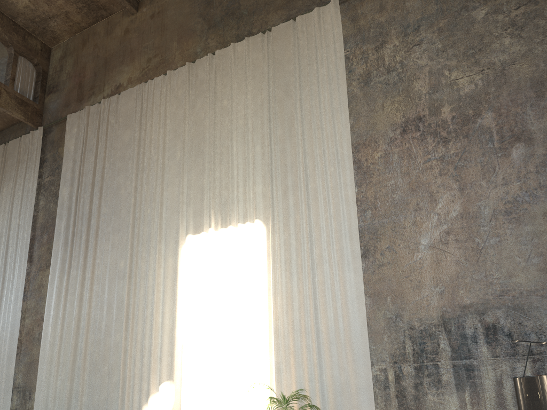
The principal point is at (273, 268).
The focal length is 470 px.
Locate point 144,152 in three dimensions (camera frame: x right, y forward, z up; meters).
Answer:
(-2.96, 10.76, 2.66)

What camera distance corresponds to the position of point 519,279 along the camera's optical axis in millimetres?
6631

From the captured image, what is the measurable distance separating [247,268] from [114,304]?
334 cm

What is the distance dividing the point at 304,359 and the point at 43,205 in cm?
866

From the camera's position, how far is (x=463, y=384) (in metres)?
6.65

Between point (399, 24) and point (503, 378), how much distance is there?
6.37 m

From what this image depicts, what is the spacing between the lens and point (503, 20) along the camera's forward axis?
764 cm

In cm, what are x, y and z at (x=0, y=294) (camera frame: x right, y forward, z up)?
(-701, 1205, -67)

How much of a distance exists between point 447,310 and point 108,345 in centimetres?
679

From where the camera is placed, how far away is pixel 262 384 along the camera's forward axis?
7143 mm

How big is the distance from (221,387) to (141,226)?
411 cm

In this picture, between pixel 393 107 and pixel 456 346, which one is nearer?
pixel 456 346

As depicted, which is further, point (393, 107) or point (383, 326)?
point (393, 107)

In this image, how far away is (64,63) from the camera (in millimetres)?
13531

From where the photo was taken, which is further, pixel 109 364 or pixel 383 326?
pixel 109 364

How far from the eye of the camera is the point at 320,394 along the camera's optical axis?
741cm

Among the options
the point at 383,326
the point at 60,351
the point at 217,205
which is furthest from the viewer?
the point at 60,351

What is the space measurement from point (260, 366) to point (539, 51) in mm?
6670

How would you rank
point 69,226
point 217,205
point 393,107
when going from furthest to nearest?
point 69,226
point 217,205
point 393,107

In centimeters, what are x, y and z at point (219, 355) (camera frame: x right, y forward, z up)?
(-98, 852, -159)

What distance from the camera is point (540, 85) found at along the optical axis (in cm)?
713

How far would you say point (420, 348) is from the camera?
7043mm

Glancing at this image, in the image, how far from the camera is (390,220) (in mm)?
7748
